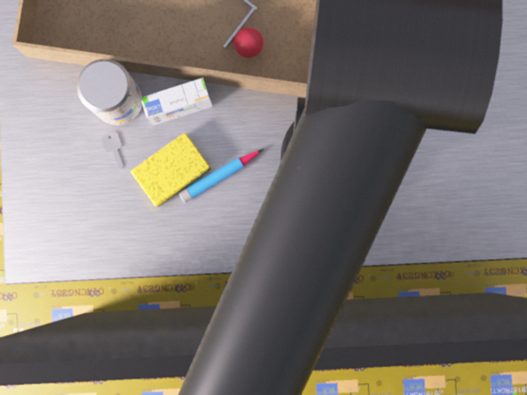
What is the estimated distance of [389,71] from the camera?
645mm

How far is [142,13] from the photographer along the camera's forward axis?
134.3 centimetres

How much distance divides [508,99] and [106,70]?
532 millimetres

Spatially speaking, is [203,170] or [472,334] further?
[203,170]

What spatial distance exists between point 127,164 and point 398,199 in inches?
14.30

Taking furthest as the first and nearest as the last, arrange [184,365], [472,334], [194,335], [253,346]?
[194,335], [472,334], [184,365], [253,346]

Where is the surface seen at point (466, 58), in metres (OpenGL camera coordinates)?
(0.129, 0.089, -0.639)

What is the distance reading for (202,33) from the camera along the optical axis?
1.341m

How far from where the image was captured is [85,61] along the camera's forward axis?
1.311 m

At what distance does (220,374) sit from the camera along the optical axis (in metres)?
0.708

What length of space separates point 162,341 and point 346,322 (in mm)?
274

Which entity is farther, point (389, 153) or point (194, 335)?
point (194, 335)

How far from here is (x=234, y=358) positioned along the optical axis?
70.3cm

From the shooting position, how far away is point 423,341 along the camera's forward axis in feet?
3.129

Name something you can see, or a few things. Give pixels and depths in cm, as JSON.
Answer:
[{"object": "key", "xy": [113, 146], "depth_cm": 133.2}, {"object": "sponge", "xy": [170, 169], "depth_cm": 130.7}]

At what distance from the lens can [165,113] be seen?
1273 mm

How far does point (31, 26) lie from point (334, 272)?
786 millimetres

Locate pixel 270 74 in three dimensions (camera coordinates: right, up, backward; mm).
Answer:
(9, 164, -1338)
